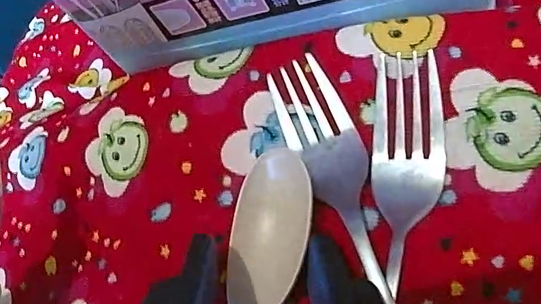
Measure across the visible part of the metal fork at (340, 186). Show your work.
True span ≈ 1.8 cm
Opposite edges: (317, 199), (367, 172)
Span in the image = √((367 - 317)² + (199 - 172)²) = 57 px
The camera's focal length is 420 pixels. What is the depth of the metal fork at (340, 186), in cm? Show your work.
Distance from the camera = focal length · true span / span in the image = 420 · 1.8 / 57 = 13.3 cm
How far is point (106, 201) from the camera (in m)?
0.17
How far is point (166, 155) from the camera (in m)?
0.16
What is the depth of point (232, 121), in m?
0.15
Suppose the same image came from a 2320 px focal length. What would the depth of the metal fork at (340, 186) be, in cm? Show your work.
Distance from the camera = focal length · true span / span in the image = 2320 · 1.8 / 57 = 73.3 cm
